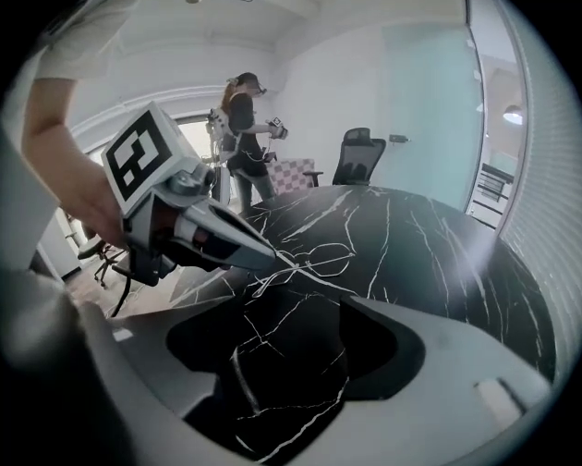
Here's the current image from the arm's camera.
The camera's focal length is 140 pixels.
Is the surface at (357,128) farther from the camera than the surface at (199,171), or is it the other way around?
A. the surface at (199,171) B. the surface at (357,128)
B
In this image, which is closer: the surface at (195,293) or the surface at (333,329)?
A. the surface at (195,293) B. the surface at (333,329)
B
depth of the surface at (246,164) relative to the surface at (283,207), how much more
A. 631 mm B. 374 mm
A
